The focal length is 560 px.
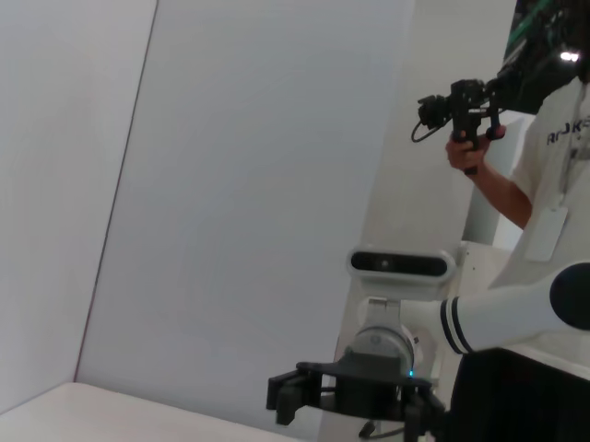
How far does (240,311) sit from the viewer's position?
85.5 cm

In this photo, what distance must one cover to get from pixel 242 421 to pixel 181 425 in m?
0.105

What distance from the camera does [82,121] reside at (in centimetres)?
71.6

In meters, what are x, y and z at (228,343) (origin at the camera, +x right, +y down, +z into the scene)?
(-0.092, 0.184, 0.855)

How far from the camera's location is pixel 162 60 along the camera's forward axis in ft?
2.828

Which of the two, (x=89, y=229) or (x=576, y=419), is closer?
(x=89, y=229)

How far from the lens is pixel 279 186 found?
2.812ft

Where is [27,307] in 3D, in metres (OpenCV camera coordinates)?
(-0.318, 0.102, 0.689)

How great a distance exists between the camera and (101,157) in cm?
78.6

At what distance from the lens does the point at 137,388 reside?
85.5 centimetres

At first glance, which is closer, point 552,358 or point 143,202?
point 143,202

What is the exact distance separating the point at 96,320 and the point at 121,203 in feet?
0.601

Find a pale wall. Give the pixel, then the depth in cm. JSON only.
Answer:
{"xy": [239, 183], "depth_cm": 85.8}

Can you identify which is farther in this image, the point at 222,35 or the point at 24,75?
the point at 222,35

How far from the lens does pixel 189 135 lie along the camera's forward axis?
2.820ft

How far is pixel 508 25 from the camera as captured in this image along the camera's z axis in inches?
68.50

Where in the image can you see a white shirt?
(552, 203)

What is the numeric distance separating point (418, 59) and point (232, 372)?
126.0cm

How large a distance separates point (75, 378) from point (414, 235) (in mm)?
1143
